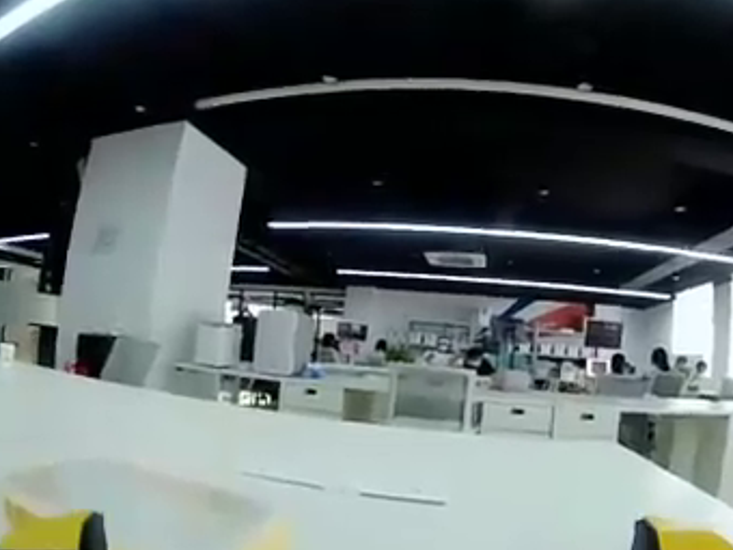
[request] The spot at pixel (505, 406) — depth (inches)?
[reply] 90.4 inches.
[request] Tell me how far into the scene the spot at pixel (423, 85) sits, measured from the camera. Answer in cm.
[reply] 280.1 centimetres.
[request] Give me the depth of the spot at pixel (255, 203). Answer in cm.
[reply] 528.5 centimetres.
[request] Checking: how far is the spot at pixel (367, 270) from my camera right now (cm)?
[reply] 566.6 centimetres.
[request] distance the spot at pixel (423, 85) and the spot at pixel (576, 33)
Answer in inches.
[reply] 41.5 inches.
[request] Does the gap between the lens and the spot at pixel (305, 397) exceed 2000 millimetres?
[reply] Yes.
